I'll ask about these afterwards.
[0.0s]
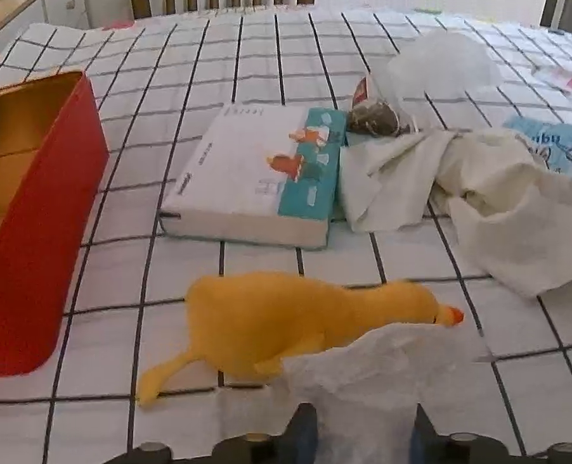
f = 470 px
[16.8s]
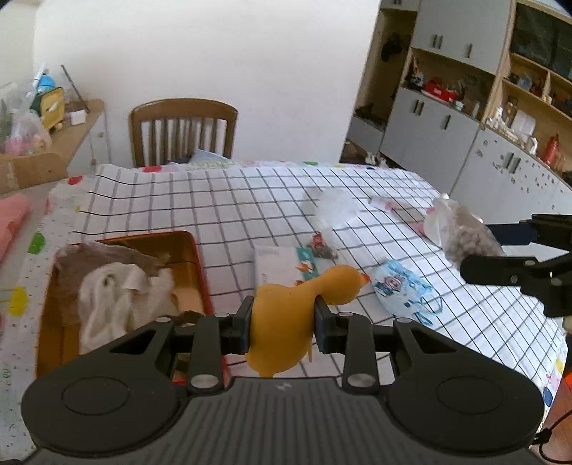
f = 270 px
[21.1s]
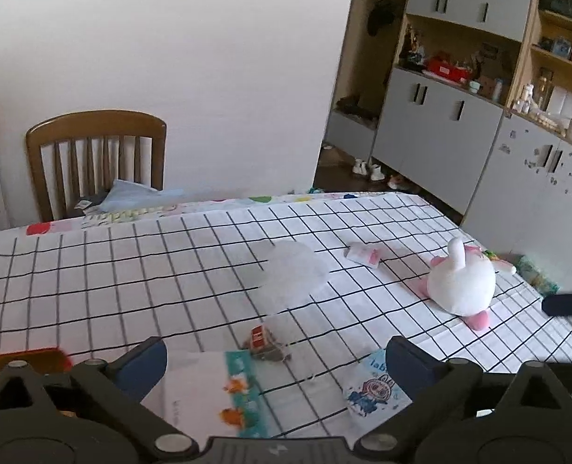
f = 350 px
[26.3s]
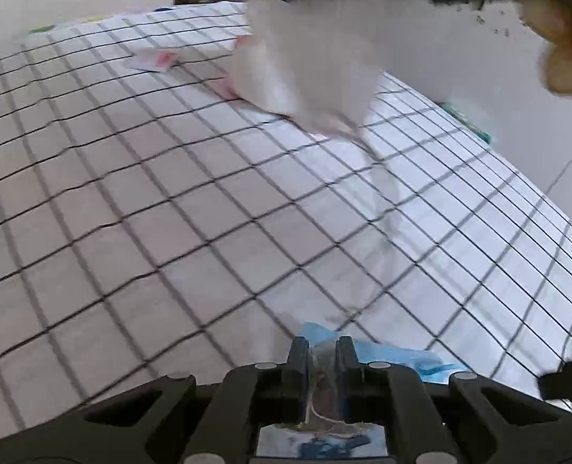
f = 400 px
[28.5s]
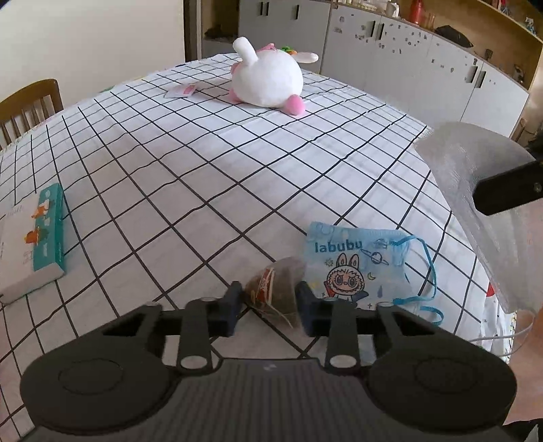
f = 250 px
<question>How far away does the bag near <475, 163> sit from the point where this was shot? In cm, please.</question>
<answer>Approx. 9.7cm</answer>
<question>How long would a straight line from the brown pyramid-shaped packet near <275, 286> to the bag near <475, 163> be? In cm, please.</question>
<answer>Approx. 12.8cm</answer>
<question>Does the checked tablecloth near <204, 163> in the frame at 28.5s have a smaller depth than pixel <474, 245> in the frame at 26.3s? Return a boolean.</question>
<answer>True</answer>
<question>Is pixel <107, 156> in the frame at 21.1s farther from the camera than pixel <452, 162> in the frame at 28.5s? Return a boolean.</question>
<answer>True</answer>
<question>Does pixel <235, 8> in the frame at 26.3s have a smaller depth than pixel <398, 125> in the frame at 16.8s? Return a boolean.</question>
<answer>True</answer>
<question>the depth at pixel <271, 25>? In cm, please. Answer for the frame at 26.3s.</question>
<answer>Approx. 16.1cm</answer>
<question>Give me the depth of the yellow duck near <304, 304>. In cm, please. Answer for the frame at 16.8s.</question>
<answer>Approx. 13.1cm</answer>
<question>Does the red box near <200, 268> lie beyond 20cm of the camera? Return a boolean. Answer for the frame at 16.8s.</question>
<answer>True</answer>
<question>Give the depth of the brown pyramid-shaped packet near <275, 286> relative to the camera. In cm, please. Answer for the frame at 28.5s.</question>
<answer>Approx. 13.4cm</answer>
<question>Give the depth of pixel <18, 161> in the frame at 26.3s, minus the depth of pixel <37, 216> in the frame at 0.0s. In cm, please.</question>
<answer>5.9cm</answer>
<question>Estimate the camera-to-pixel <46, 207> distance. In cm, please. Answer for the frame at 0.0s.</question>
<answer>Approx. 20.7cm</answer>
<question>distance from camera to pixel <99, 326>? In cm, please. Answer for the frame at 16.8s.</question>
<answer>Approx. 19.7cm</answer>
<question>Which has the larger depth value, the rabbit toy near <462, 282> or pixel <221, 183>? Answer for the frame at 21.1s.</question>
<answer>Pixel <221, 183></answer>
